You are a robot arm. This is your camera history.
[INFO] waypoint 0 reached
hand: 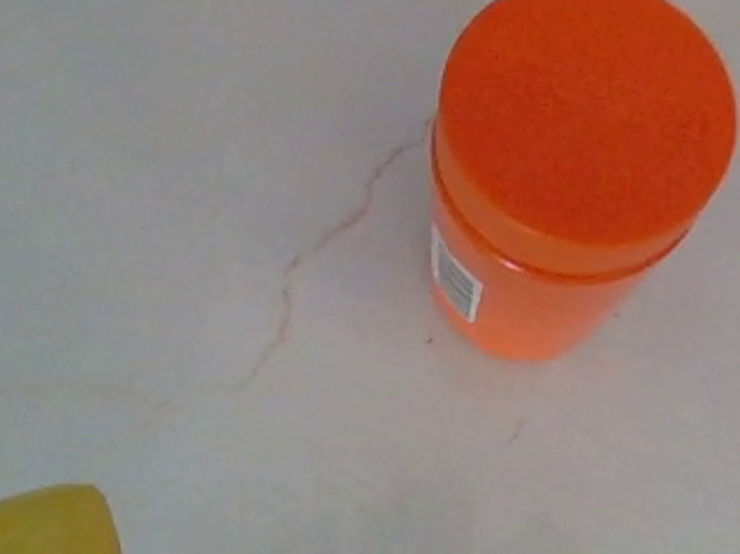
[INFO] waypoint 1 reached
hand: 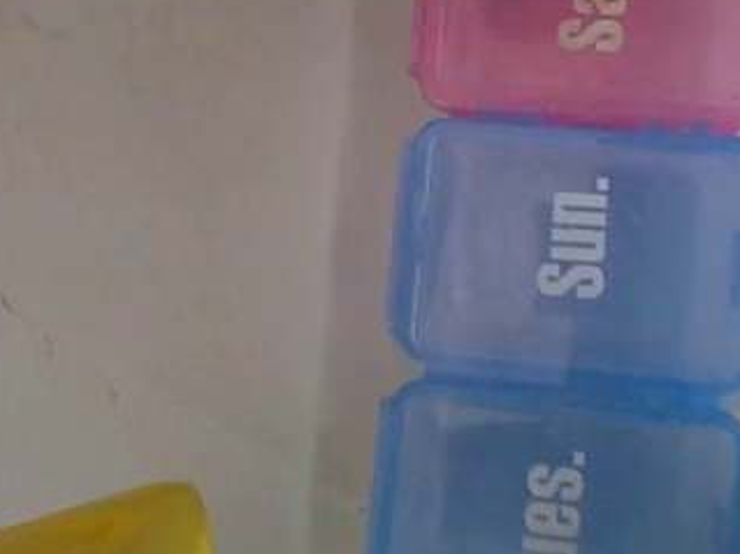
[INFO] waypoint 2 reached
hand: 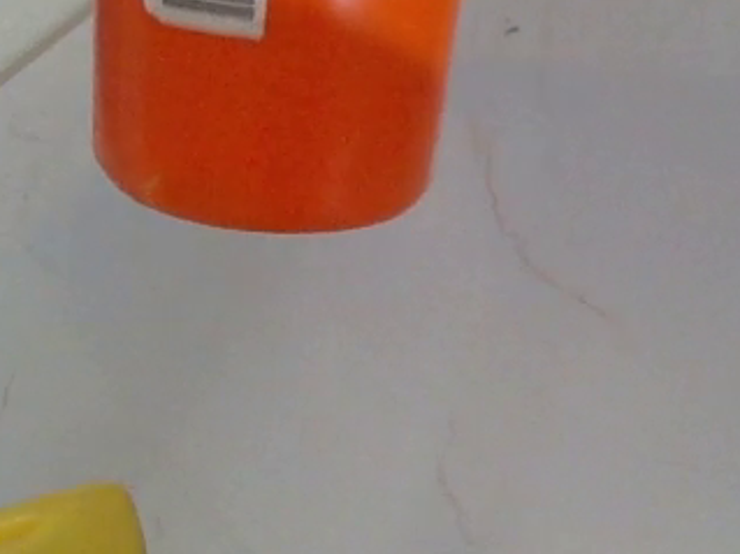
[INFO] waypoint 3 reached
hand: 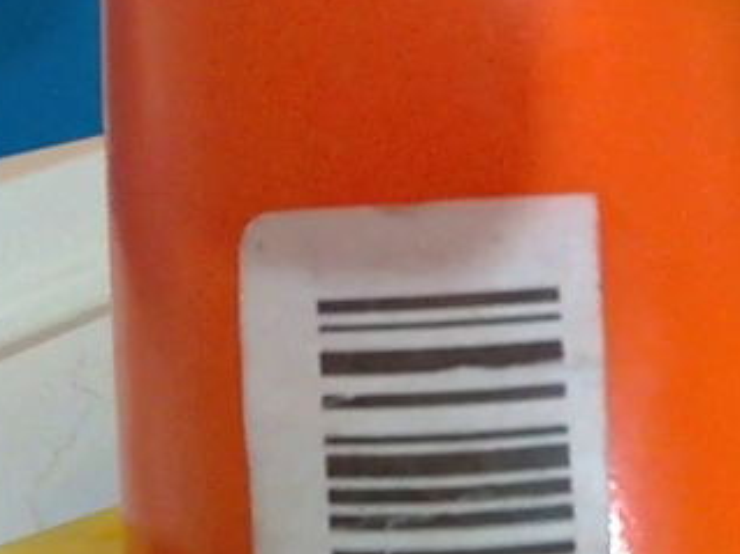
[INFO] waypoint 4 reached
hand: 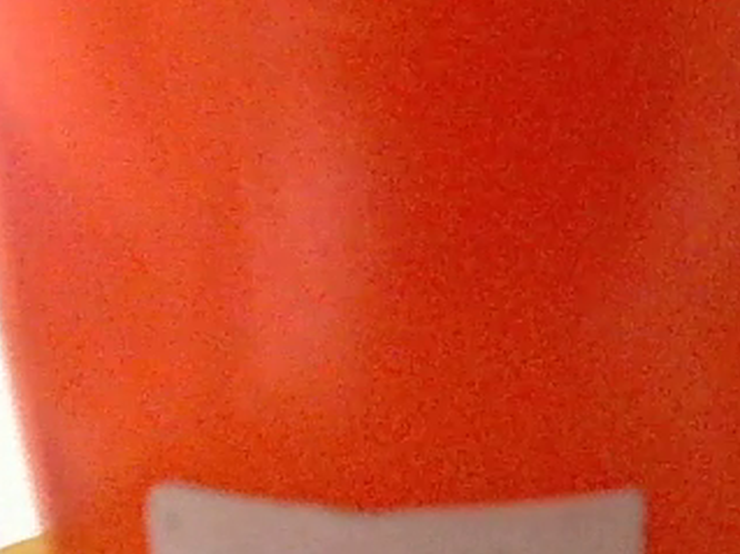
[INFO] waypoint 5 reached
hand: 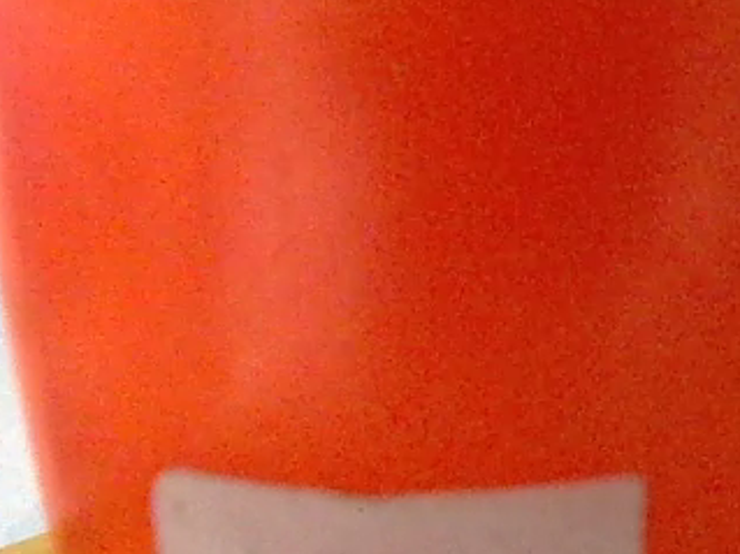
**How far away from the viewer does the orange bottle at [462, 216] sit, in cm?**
4.3 centimeters.

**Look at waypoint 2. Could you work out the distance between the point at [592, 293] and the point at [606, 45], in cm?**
21.8 centimeters.

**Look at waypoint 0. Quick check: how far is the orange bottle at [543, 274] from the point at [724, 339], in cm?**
11.0 centimeters.

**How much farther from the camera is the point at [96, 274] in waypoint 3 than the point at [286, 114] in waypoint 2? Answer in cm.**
58.6 centimeters.

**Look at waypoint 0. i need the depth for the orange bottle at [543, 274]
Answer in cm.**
15.9 centimeters.

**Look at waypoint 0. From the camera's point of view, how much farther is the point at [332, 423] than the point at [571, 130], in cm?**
9.9 centimeters.

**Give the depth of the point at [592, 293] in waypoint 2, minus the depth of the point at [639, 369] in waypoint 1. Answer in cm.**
31.5 centimeters.

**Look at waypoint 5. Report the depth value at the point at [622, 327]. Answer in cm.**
4.5 centimeters.

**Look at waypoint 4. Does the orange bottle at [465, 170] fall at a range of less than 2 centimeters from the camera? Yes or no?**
No.

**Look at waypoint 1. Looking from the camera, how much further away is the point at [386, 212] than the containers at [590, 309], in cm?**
3.0 centimeters.

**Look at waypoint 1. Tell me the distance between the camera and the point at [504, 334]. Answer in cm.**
9.7 centimeters.

